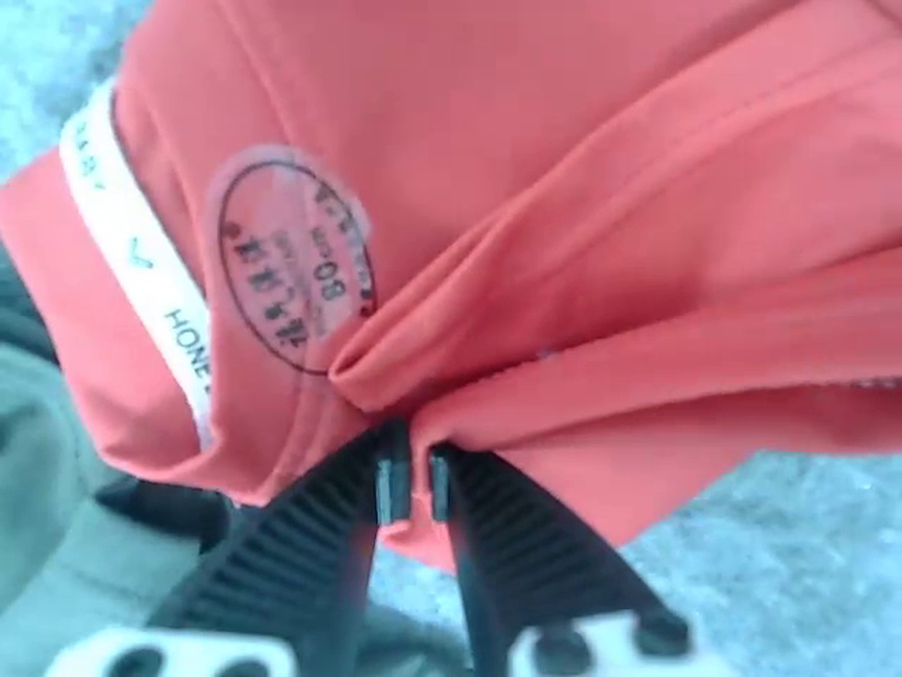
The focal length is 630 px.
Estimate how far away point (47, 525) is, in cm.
11.0
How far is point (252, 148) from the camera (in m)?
0.091
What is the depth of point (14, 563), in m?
0.108
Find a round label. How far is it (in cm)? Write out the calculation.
Location: (292, 229)
Opposite edges: (221, 200), (364, 317)
Apparent size = sqrt((364 - 221)^2 + (317 - 200)^2) = 185 px
True size ≈ 2.8 cm
Distance = focal length * true size / apparent size = 630 * 2.8 / 185 = 9.5 cm
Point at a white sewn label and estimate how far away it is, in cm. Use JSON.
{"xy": [130, 236], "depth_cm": 9.2}
